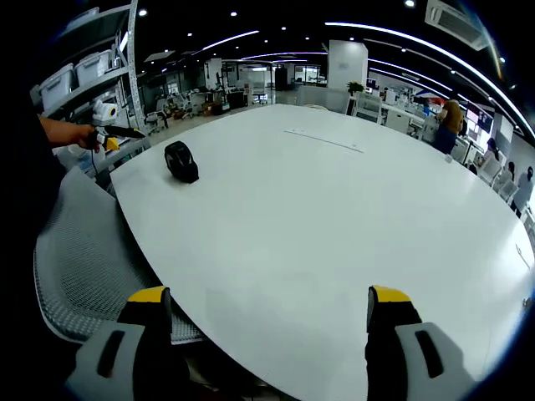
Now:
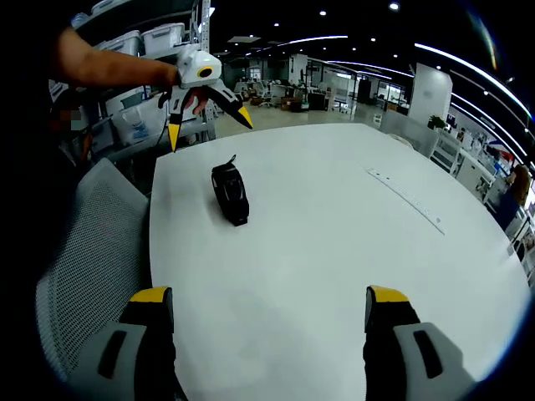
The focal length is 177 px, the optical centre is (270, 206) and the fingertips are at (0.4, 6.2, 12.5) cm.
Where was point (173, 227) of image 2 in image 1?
[142, 202]
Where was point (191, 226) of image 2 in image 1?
[157, 196]
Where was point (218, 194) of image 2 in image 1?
[173, 164]
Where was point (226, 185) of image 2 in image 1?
[178, 152]
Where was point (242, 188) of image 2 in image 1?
[190, 155]
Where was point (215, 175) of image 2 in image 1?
[168, 151]
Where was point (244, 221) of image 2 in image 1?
[196, 178]
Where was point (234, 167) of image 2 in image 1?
[181, 142]
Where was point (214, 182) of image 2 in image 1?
[168, 157]
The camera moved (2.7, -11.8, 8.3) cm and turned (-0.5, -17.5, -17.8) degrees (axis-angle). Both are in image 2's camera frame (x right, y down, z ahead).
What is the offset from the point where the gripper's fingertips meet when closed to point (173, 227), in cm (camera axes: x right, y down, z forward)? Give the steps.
Same point in image 1: (142, 202)
Lens distortion: too large to triangulate
Estimated depth ~ 29.8 cm
Right of the camera ~ -18.5 cm
Down from the camera ~ 4.1 cm
From the fingertips = (right, down, depth) - fingertips = (-18.5, 4.1, 29.8) - (0.4, 6.2, 12.5) = (-18.9, -2.1, 17.3) cm
Is that point where the fingertips would close? no
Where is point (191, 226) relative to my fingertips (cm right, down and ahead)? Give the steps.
Same point in image 1: (157, 196)
Lens distortion: too large to triangulate
Estimated depth ~ 30.2 cm
Right of the camera ~ -14.6 cm
Down from the camera ~ 3.8 cm
From the fingertips = (right, down, depth) - fingertips = (-14.6, 3.8, 30.2) - (0.4, 6.2, 12.5) = (-15.0, -2.4, 17.7) cm
Is that point where the fingertips would close? no
